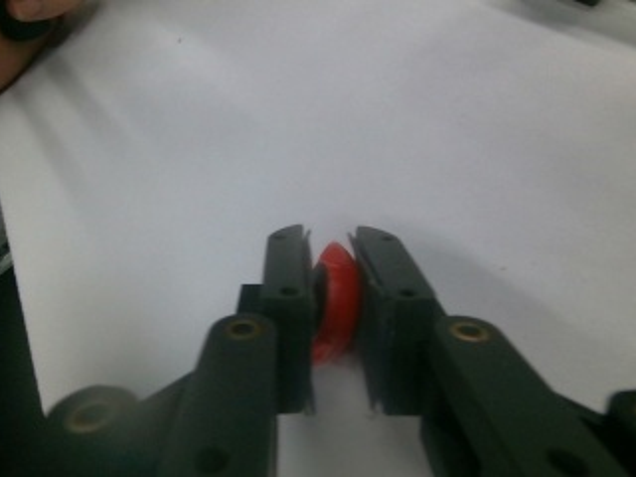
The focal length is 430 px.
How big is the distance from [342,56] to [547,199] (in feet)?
0.292

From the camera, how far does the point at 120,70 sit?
0.203 meters

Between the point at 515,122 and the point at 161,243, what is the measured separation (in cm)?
11.8

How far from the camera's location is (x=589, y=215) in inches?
4.31

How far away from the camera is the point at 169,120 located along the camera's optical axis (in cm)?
17.4

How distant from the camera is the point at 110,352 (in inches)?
5.22

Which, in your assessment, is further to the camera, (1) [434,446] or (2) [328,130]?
(2) [328,130]

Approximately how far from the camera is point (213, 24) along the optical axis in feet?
0.639

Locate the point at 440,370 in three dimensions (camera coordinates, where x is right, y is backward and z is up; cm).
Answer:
(1.8, -6.4, -1.9)

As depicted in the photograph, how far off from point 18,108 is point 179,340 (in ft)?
0.583

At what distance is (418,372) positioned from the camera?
0.074 m

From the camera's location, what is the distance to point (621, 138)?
11.6 centimetres

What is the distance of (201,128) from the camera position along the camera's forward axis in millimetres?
166

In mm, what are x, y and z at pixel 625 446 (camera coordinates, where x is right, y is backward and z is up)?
(37, -54, -25)

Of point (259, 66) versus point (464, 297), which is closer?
point (464, 297)

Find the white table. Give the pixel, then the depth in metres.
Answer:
(491, 130), 0.128 metres

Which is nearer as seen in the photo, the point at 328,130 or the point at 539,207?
the point at 539,207

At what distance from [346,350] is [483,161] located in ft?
0.222
